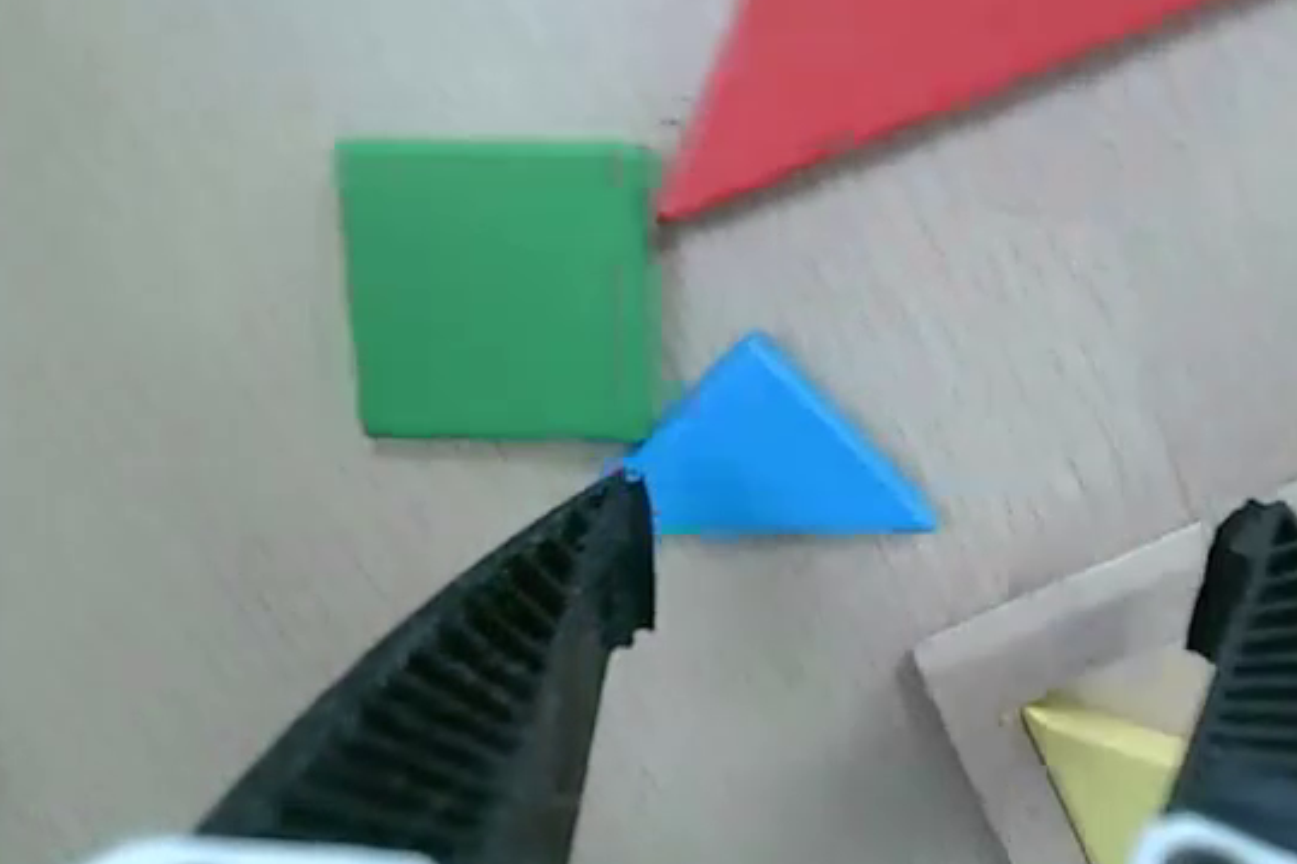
[request] Would a rightward swipe starting at the green square, as seen by the camera, head toward the blue triangle at (751, 453)?
[reply] yes
[request] Between the green square and the blue triangle at (751, 453), which has the larger pixel column number, counting from the image's left edge: the blue triangle at (751, 453) or the green square?
[reply] the blue triangle
